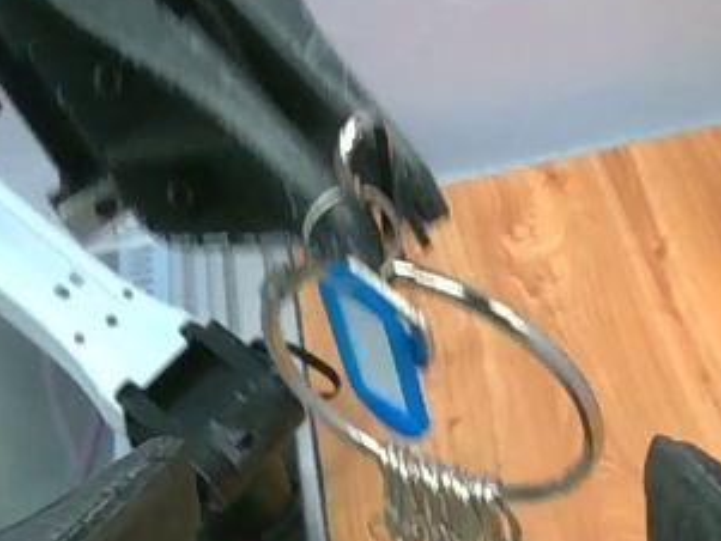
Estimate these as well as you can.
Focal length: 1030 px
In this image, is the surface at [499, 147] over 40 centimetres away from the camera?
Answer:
yes
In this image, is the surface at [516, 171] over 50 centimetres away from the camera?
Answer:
yes
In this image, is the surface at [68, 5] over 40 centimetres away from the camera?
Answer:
no
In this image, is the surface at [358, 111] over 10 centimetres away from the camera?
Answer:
yes
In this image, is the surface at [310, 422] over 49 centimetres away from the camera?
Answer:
yes
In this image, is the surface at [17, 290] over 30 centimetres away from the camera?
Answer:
yes
